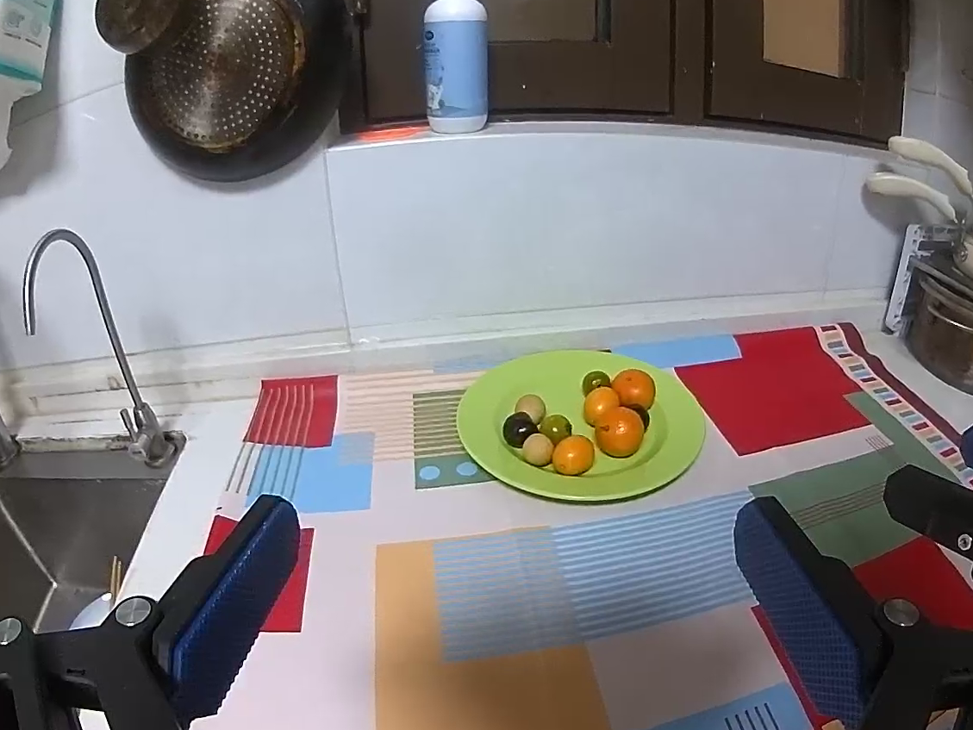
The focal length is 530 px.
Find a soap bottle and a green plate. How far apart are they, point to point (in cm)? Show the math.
Soap bottle: at (453, 23), depth ~ 40.7 cm
Green plate: at (674, 439), depth ~ 43.6 cm
Difference in the image plane ~ 41.6 cm
Depth difference = 43.6 - 40.7 = 2.9 cm
Distance = sqrt(difference in the image plane**2 + depth difference**2) = sqrt(41.6**2 + 2.9**2) = 41.7 cm
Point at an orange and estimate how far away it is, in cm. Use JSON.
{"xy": [573, 455], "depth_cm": 40.2}
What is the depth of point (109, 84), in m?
0.354
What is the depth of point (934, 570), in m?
0.287
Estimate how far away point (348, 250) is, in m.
0.491
